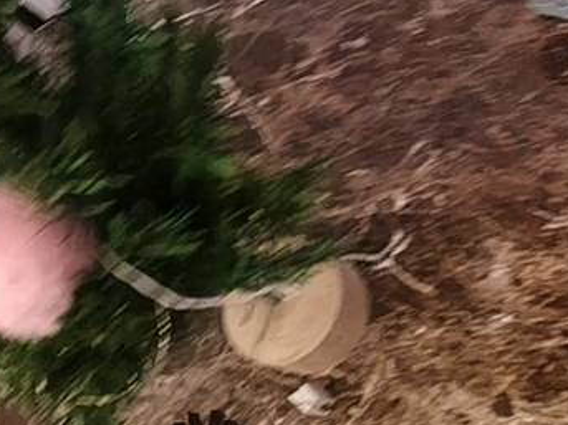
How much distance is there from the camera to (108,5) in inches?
7.01

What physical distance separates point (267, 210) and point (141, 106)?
0.07m

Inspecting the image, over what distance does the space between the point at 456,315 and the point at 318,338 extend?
9.4 centimetres

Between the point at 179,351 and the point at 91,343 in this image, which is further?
the point at 179,351

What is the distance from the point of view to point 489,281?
36.7 cm

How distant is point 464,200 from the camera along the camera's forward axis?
1.303 ft

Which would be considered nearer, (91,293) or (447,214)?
(91,293)

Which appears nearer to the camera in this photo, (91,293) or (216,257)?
(91,293)

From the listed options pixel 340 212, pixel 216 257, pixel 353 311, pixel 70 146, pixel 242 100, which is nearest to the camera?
pixel 70 146

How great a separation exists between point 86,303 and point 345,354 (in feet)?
0.84

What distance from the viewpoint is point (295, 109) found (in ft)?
1.68

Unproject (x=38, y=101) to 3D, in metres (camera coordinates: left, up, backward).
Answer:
(0.073, 0.033, -0.156)

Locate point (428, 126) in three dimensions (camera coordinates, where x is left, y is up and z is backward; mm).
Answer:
(-114, 66, -435)

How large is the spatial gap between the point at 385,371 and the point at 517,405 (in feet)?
0.32

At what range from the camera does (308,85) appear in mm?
517

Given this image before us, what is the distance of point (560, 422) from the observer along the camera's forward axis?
0.31 m

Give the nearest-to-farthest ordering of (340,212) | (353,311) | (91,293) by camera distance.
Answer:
(91,293) < (353,311) < (340,212)

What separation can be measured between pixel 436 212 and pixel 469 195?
27 mm

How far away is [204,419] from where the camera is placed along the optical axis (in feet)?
1.45

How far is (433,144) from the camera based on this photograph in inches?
16.78

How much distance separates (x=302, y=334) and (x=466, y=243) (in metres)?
0.13

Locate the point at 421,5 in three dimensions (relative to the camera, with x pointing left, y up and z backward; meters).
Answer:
(-0.127, 0.181, -0.476)

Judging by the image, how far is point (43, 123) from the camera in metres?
0.16
